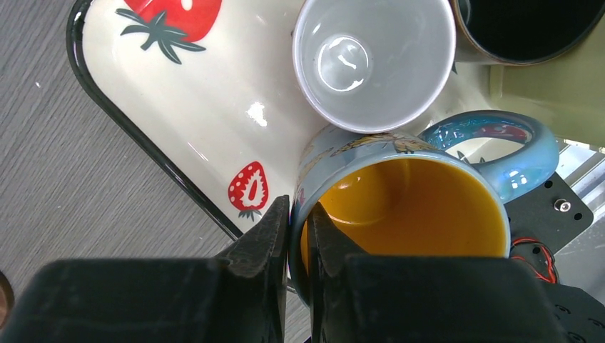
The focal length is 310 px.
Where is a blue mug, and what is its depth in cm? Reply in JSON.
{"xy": [412, 201], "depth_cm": 17.8}
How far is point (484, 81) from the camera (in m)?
0.216
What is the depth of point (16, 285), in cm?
25.8
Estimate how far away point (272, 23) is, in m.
0.203
